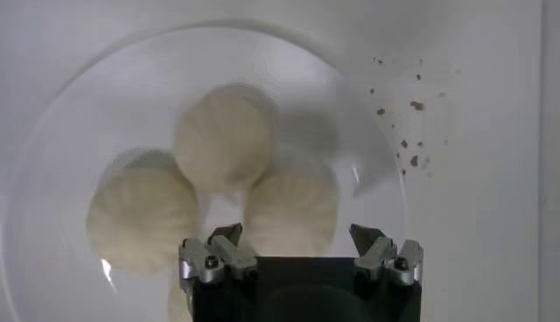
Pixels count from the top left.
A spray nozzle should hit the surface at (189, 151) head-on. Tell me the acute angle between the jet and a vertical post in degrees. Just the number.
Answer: 20
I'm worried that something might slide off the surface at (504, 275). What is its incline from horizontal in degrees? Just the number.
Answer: 0
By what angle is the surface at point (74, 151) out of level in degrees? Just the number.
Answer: 22
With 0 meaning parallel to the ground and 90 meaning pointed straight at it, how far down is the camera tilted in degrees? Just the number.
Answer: 81
